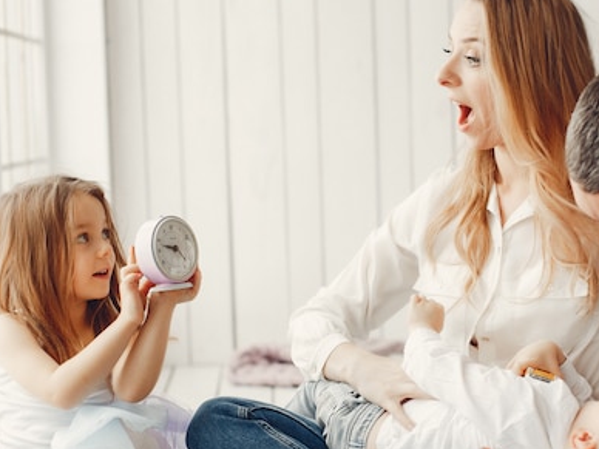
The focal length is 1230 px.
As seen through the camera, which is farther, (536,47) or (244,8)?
(244,8)

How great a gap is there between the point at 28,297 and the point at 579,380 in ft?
3.05

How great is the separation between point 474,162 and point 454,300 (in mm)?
262

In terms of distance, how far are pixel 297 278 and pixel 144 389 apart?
1.90 meters

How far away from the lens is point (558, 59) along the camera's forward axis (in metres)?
2.10

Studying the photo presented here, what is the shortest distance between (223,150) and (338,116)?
38cm

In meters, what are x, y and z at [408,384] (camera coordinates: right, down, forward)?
(0.18, 0.26, 2.01)

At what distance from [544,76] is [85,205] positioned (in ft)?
2.69

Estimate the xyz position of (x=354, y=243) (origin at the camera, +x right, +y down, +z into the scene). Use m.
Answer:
(0.18, 0.06, 3.95)

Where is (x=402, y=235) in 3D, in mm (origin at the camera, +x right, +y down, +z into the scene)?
(193, 20, 2316)

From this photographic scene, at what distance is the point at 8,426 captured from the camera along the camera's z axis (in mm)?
2095

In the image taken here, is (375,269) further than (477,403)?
Yes

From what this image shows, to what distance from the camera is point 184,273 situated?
2089mm

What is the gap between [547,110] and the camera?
210 cm

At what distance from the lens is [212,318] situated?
398 cm

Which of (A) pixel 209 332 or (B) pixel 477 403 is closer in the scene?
(B) pixel 477 403

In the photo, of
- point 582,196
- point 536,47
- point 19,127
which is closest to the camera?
point 582,196

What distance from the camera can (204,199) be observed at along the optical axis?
155 inches

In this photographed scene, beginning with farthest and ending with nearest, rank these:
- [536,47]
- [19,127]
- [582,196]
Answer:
[19,127], [536,47], [582,196]

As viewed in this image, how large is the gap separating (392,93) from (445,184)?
1625 millimetres

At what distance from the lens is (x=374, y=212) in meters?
3.94

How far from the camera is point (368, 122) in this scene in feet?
12.8

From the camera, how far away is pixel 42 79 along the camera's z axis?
3.68m
